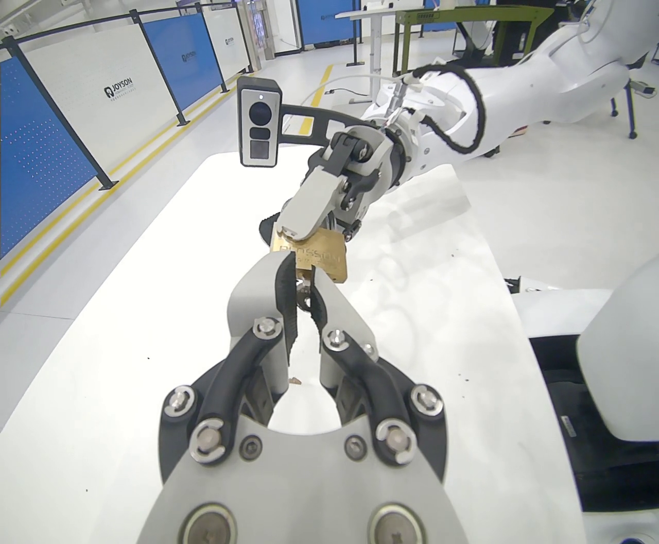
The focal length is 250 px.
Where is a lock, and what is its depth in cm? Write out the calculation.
Position in the image: (322, 252)
Edge pixels: (270, 246), (346, 257)
Size in the image = √((346 − 270)² + (257 − 246)²) = 77 px
Actual size ≈ 4.4 cm
Depth = focal length × actual size / size in the image = 250 × 4.4 / 77 = 14.3 cm
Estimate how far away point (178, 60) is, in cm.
283.9
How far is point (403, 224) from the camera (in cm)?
38.7
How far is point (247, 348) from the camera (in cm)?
8.3
